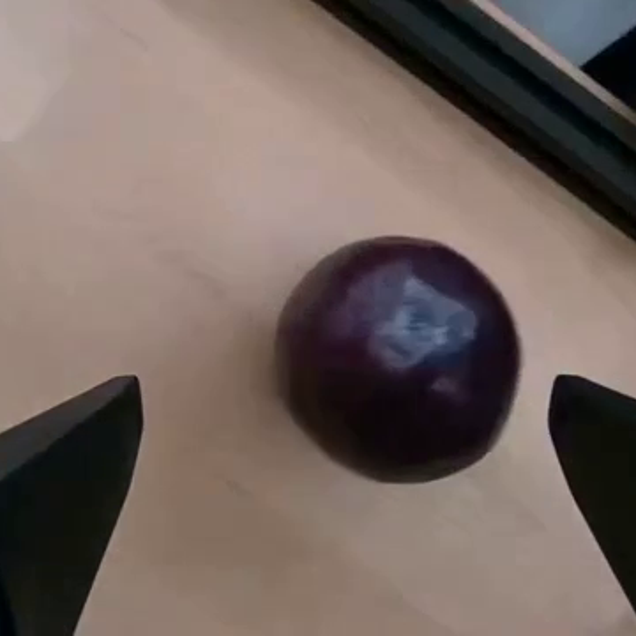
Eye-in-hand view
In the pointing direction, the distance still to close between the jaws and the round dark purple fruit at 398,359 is 3.2 cm.
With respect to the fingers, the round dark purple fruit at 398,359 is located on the right.
